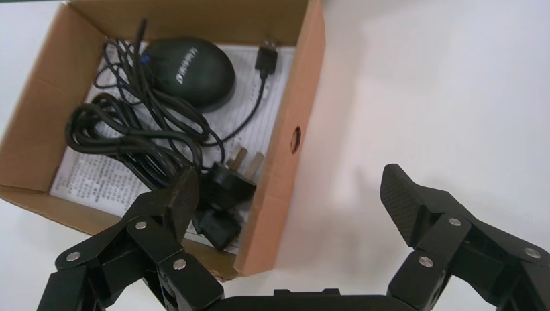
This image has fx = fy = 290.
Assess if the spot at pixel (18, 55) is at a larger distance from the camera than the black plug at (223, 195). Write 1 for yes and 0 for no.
1
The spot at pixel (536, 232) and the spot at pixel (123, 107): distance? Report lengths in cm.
31.9 centimeters
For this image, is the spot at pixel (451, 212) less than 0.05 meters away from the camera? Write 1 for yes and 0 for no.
0
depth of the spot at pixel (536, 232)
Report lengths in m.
0.174 meters
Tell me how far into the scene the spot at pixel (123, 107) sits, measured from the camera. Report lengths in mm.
262 millimeters
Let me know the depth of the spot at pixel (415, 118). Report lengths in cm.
20.4 centimeters
